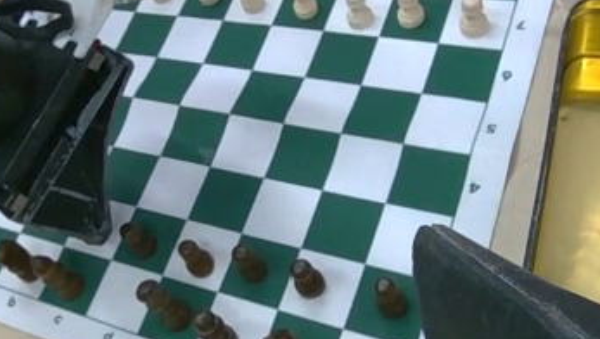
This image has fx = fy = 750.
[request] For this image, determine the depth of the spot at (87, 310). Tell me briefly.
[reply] I'd say 17.1 inches.
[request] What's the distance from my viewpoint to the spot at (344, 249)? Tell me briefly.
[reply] Roughly 16.4 inches.
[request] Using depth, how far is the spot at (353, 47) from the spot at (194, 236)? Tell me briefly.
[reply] Looks like 6.1 inches.
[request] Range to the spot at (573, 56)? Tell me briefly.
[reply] 16.2 inches, roughly.
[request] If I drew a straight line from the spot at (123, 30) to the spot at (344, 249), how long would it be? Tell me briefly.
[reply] Around 9.6 inches.
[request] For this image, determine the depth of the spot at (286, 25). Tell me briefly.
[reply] 19.8 inches, roughly.
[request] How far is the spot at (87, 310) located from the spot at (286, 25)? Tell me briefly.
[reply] 8.9 inches
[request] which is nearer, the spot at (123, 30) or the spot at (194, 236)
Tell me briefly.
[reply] The closer one is the spot at (194, 236).
